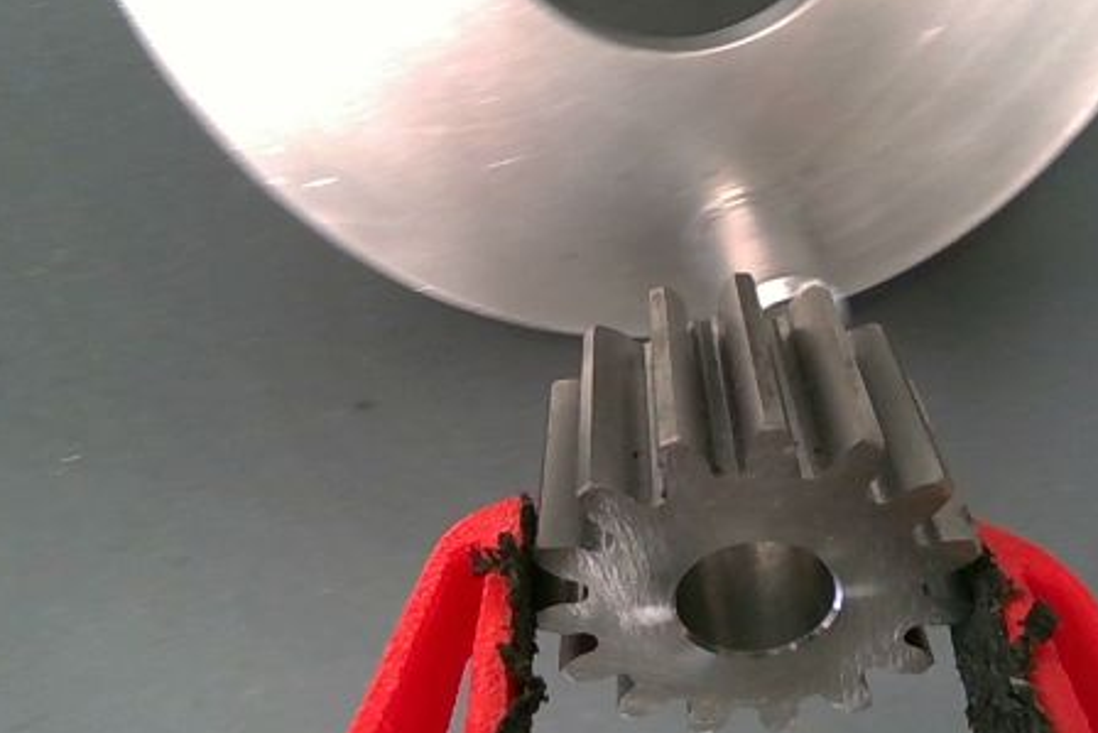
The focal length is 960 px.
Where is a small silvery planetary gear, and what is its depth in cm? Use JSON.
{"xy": [753, 523], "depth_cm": 8.1}
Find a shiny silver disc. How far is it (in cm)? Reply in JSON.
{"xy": [530, 165], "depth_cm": 12.8}
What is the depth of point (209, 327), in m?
0.142
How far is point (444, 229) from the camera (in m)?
0.132
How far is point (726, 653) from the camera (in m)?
0.090
